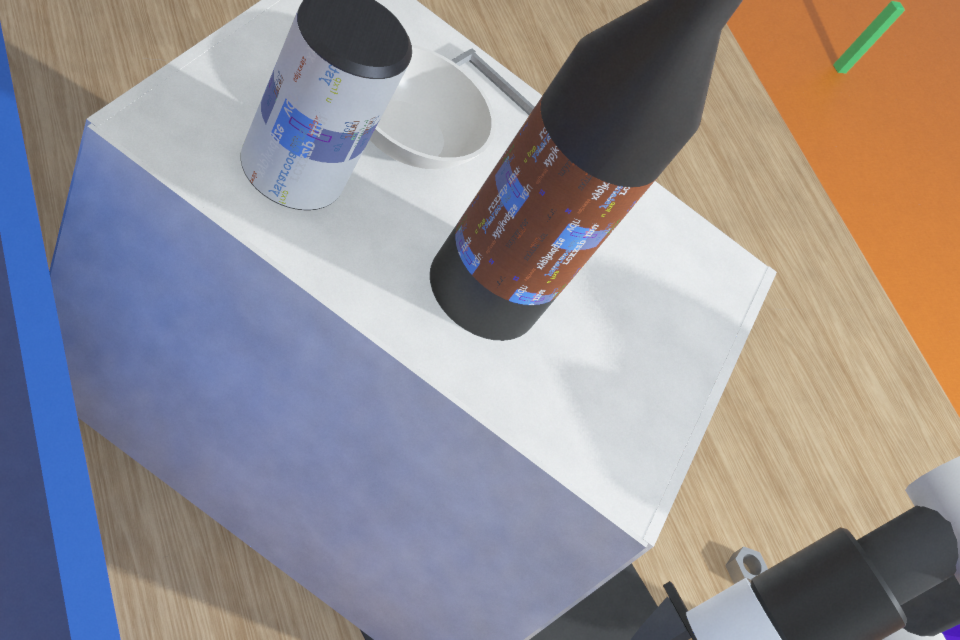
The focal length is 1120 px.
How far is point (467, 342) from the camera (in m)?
0.676
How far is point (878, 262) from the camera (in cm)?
305.3
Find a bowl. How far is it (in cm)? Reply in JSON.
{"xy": [435, 115], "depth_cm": 77.1}
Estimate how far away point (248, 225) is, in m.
0.653
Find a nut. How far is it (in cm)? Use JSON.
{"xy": [746, 558], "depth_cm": 105.2}
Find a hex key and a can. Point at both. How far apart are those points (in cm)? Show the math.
Hex key: at (494, 78), depth ~ 82.5 cm
Can: at (324, 100), depth ~ 60.2 cm
Gap in the image plane ~ 11.2 cm
Depth gap = 82.5 - 60.2 = 22.3 cm
Straight-line distance = sqrt(gap in the image plane**2 + depth gap**2) = sqrt(11.2**2 + 22.3**2) = 25.0 cm
